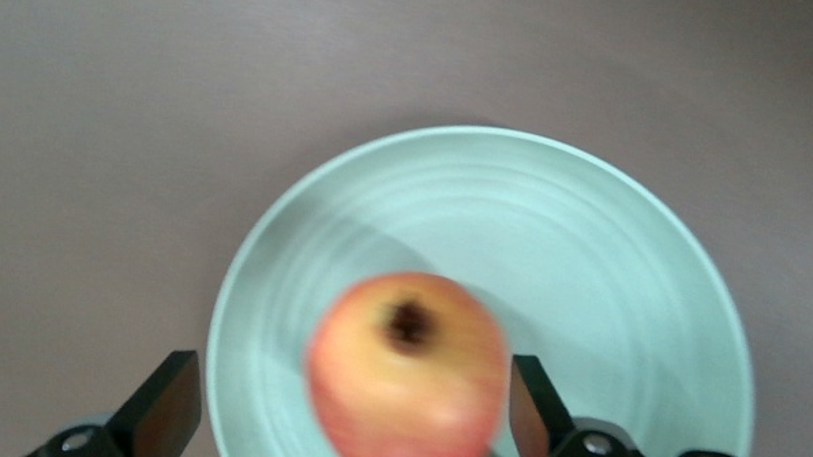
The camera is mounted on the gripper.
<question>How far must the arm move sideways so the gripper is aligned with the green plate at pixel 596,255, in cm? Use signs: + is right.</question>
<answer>+10.0</answer>
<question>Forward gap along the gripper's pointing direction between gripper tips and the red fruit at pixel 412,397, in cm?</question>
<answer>1.8</answer>
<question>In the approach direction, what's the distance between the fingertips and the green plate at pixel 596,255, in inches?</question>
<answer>2.7</answer>
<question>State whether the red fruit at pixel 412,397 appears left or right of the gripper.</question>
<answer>right</answer>
